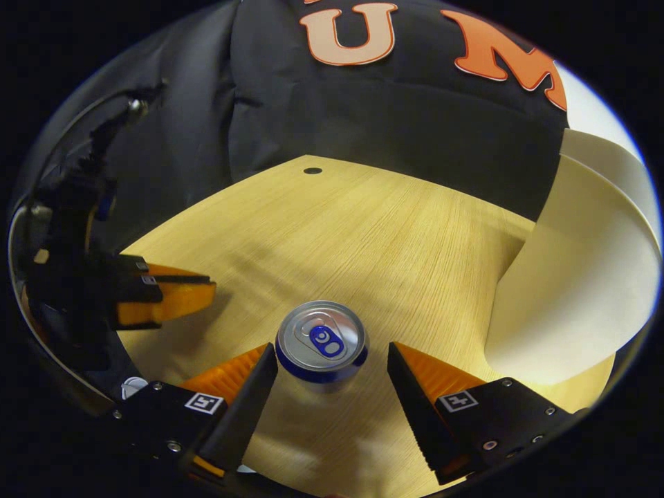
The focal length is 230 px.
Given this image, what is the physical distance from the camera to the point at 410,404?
8.5cm

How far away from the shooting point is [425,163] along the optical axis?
511mm

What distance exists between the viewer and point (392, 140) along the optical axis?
0.51 metres

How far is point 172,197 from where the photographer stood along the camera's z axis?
66.6 cm

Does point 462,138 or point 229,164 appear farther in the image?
point 229,164

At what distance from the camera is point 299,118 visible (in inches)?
23.82

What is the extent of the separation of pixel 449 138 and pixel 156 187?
94.9 centimetres

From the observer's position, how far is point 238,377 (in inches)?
3.80

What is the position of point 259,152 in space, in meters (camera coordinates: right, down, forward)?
(-0.273, -0.418, 0.735)

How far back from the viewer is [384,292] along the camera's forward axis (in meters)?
0.31

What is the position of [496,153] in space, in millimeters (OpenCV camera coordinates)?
(392, -262, 365)

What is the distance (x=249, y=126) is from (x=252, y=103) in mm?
110

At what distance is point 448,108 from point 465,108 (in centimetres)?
4.3

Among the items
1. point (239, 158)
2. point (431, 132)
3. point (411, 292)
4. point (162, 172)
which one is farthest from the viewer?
point (239, 158)

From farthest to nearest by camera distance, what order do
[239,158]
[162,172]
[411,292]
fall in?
[239,158]
[162,172]
[411,292]

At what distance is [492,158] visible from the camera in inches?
15.02

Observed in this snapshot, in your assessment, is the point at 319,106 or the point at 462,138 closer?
the point at 462,138

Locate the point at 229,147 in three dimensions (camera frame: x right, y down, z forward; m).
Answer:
(-0.397, -0.454, 0.714)

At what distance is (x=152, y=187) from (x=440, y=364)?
93.9 centimetres

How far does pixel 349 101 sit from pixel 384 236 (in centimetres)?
44.1

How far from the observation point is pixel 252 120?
2.110ft

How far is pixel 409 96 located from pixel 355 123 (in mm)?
189
